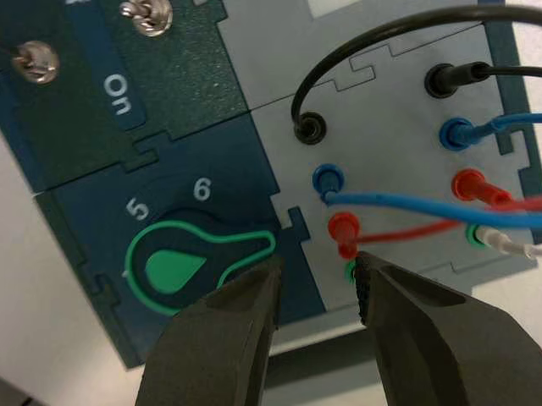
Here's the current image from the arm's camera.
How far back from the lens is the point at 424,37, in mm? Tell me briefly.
It's 144 millimetres away.
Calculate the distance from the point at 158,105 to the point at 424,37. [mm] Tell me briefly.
117 millimetres
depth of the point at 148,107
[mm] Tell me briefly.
Maybe 164 millimetres.
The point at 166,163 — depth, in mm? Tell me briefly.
Close to 168 millimetres.
